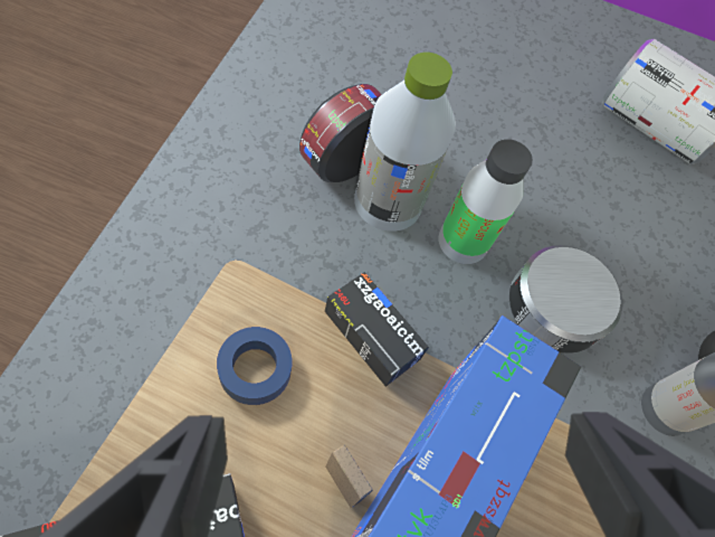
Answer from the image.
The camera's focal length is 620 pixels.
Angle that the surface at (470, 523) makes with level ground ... 0 degrees
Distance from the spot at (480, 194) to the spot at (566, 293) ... 0.113 m
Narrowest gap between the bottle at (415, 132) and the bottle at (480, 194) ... 0.022 m
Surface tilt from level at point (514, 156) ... 0 degrees
